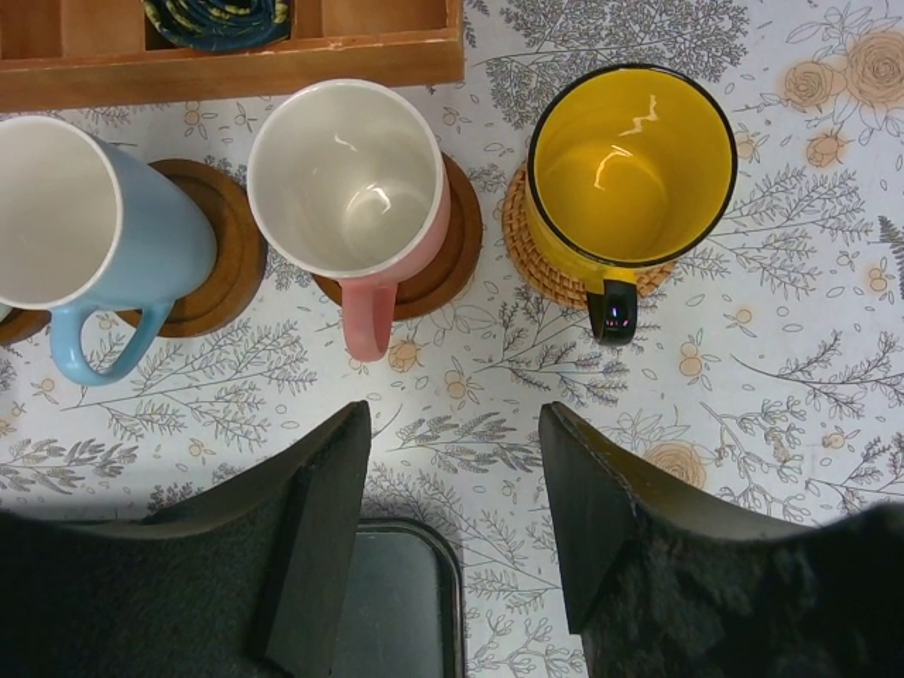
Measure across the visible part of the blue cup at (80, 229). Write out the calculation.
Real size ≈ 8.2 cm
Opposite edges: (18, 307), (136, 159)
Size in pixels = sqrt((136 - 18)^2 + (307 - 159)^2) = 189 px
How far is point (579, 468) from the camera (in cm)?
10.2
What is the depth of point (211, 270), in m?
0.33
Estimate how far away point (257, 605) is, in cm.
6.9
